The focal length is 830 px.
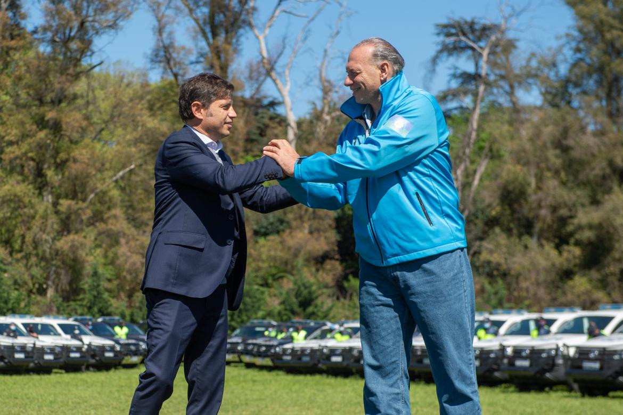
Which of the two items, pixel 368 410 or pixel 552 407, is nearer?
pixel 368 410

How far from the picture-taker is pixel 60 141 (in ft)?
120

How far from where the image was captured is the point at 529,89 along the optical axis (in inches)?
1619

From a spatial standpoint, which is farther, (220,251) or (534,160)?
(534,160)

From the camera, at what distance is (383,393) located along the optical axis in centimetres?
413

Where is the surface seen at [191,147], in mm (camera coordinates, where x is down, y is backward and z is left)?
(-339, -4648, 676)

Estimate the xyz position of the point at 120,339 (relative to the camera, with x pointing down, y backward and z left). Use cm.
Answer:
(366, -2302, 533)

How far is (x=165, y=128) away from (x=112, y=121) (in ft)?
8.00

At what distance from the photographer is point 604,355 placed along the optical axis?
547 inches

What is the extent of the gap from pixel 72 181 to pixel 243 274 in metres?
33.3

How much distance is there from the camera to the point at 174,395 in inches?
476

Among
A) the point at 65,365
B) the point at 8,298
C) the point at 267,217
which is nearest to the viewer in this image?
the point at 65,365

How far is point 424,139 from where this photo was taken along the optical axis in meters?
4.12

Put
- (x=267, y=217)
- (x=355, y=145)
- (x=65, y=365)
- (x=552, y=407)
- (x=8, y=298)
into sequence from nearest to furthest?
(x=355, y=145), (x=552, y=407), (x=65, y=365), (x=8, y=298), (x=267, y=217)

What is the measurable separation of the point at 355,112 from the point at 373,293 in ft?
3.31

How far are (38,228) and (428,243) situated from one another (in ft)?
108

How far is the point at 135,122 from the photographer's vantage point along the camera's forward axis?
3766cm

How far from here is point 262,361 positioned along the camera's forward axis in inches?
909

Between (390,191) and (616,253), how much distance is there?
3414 centimetres

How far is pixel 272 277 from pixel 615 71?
19683 millimetres

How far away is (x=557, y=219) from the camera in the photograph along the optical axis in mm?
39844

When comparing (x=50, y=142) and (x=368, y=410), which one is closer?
(x=368, y=410)

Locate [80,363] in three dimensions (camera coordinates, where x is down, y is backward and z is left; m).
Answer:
(3.83, -20.25, 5.67)
